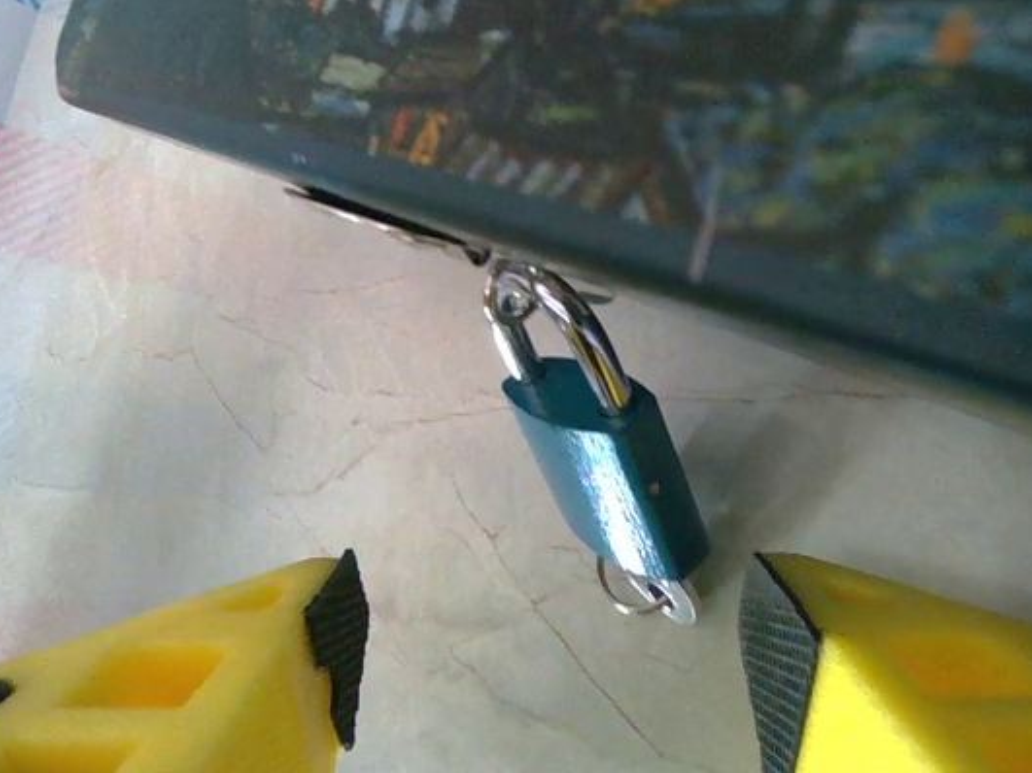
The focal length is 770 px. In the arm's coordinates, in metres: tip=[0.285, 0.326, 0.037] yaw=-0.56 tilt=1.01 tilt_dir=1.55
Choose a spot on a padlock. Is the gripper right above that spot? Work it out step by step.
Padlock: pixel (591, 424)
Going straight down, the gripper lands at: (660, 595)
Gap right in the picture ≈ 0.011 m (measured parallel to the ground, though from here the point appears left of the landing spot)
Gap up in the picture ≈ 0.019 m
Picture right, in the arm's axes = (cos(yaw), sin(yaw)) = (cos(-0.56), sin(-0.56)) = (0.847, -0.531)
Picture up, in the arm's axes = (-sin(yaw), cos(yaw)) = (0.531, 0.847)
Move = gap right × picture right + gap up × picture up = 0.011 × (0.847, -0.531) + 0.019 × (0.531, 0.847) = (0.019, 0.010) m
Goal = tip + move = (0.285, 0.326) + (0.019, 0.010) = (0.304, 0.336) m
Length of the move = √(0.019² + 0.010²) = 0.021 m
Lined up (within 0.02 m)? 0.021 ≥ 0.02, so no
